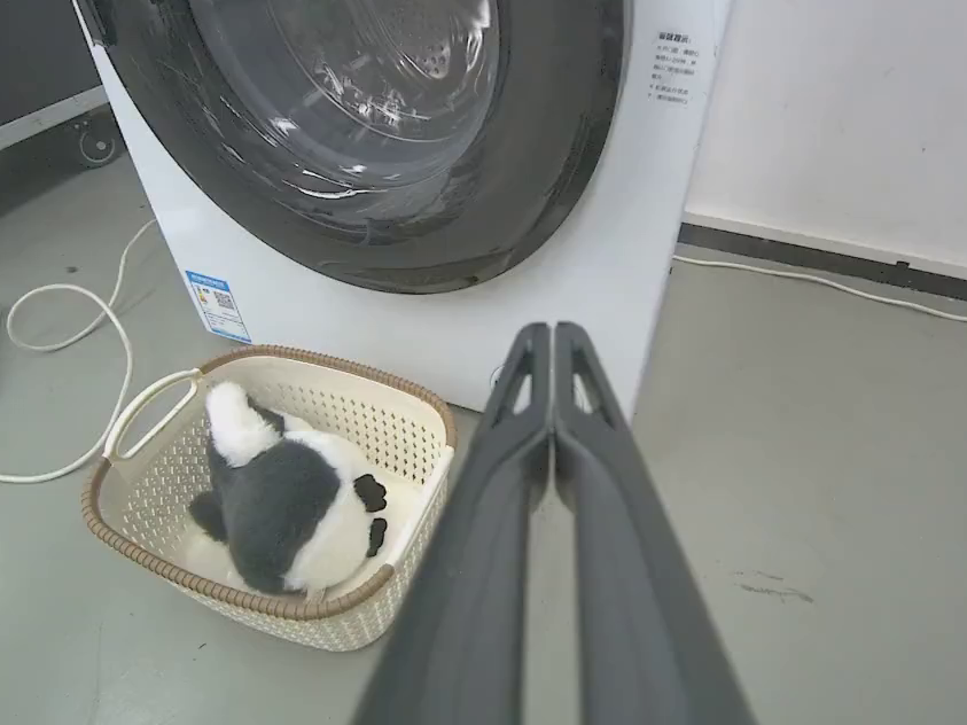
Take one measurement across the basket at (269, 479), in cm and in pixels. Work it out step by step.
Actual span ~ 25.5 cm
Edges: (217, 610), (321, 354)
Apparent span = sqrt((321 - 217)**2 + (610 - 354)**2) = 276 px
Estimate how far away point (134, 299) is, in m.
0.904
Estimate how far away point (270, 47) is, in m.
0.535
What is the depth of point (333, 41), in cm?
51.1
